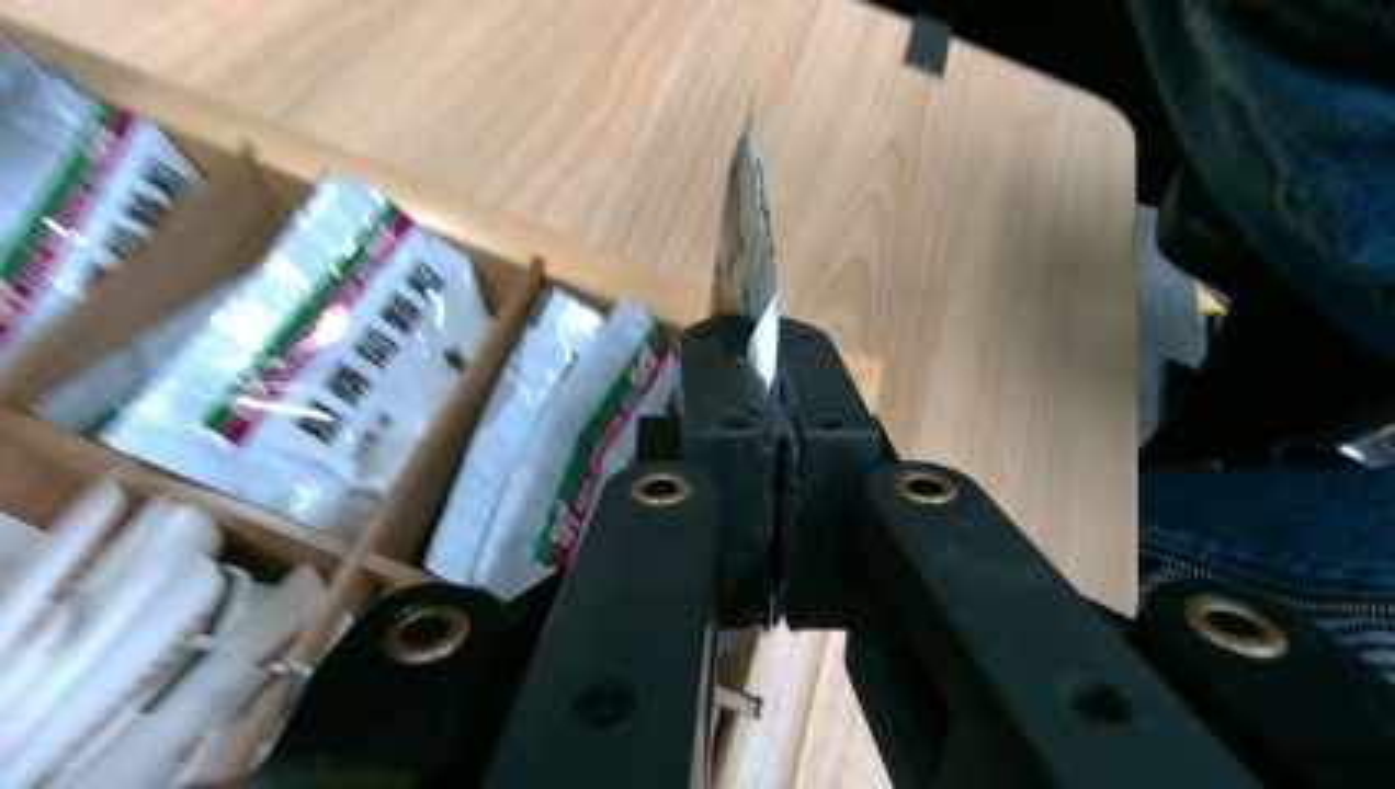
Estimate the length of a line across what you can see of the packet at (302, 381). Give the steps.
True size ≈ 6.4 cm
Edges: (223, 489), (417, 227)
Size in pixels = sqrt((417 - 223)^2 + (489 - 227)^2) = 326 px
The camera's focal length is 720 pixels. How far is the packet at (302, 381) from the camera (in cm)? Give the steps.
Depth = focal length * true size / size in pixels = 720 * 6.4 / 326 = 14.1 cm
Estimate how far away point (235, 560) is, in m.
0.12
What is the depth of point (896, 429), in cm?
24.1
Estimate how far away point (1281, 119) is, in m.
0.17
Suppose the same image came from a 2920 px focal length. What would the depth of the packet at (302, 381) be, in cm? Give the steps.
Depth = focal length * true size / size in pixels = 2920 * 6.4 / 326 = 57.3 cm
